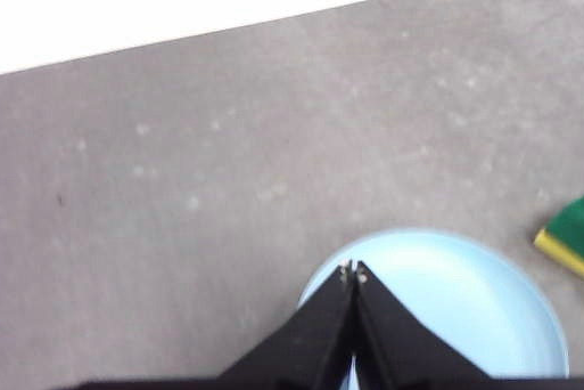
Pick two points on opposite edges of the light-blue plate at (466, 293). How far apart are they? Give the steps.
True size ≈ 19.3 cm
Edges: (335, 253), (563, 339)
Size in the image = √((563 − 335)² + (339 − 253)²) = 244 px
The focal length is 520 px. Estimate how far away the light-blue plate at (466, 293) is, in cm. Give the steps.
Distance = focal length × true size / size in the image = 520 × 19.3 / 244 = 41.1 cm
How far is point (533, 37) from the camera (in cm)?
79.5
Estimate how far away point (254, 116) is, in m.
0.63
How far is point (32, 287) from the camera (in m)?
0.44
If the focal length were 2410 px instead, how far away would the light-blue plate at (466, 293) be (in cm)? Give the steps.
Distance = focal length × true size / size in the image = 2410 × 19.3 / 244 = 190.6 cm
